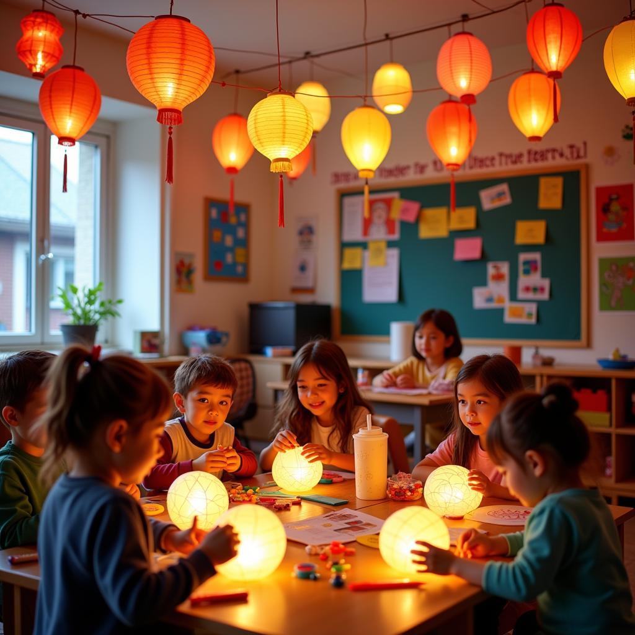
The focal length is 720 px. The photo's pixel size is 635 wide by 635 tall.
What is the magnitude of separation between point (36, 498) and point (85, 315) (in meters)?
3.01

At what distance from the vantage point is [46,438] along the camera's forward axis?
1.25 metres

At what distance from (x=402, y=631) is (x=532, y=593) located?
275 mm

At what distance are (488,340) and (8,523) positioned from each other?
12.5 ft

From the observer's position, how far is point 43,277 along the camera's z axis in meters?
4.66

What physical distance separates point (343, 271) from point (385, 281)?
39 cm

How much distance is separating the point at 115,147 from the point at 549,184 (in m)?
3.01

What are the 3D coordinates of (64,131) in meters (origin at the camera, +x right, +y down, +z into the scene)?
(-1.04, -0.77, 2.96)

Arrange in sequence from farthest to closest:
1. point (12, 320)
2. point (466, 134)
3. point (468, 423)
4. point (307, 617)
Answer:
point (12, 320), point (466, 134), point (468, 423), point (307, 617)

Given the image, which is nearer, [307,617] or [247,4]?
[307,617]

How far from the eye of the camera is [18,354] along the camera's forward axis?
5.84 feet

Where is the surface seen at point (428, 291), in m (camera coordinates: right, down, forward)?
(0.80, -0.19, 5.14)

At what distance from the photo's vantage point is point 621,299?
14.4 ft

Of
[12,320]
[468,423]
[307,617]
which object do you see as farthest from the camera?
[12,320]

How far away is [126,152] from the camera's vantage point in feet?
16.7

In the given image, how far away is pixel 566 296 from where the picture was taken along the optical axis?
459cm

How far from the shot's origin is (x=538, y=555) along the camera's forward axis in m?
1.25

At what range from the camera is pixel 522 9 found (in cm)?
414

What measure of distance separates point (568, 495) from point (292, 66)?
15.1 ft

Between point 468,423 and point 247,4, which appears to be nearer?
point 468,423

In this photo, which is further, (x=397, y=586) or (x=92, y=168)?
(x=92, y=168)

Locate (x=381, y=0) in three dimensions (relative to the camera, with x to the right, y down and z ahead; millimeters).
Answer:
(358, -1785, 4043)

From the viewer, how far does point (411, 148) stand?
520cm
